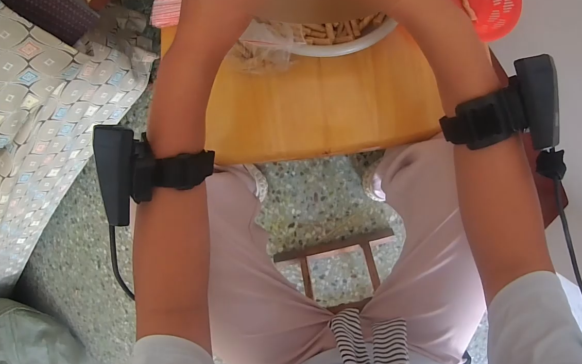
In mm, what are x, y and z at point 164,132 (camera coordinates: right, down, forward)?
(-95, -35, 221)

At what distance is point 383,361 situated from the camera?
274 millimetres

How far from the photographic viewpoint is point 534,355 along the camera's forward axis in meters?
0.143

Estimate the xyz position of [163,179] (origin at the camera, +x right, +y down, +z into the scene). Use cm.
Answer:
(-9.3, -0.1, 21.8)

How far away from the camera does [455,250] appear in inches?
11.56

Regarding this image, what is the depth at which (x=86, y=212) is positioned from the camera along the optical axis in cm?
89.6

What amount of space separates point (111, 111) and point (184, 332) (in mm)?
650

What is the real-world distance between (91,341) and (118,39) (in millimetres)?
1162

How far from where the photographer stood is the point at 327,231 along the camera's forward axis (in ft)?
2.702

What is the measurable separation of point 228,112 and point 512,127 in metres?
0.299

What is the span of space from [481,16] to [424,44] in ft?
0.736

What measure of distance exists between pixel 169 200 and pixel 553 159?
0.299 meters

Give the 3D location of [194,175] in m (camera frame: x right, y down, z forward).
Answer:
(-0.076, -0.004, 0.242)

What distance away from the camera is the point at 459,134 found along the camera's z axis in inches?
8.26

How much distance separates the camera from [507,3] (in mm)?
284

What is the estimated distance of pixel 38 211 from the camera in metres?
0.724

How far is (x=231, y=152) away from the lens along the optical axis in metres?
0.375
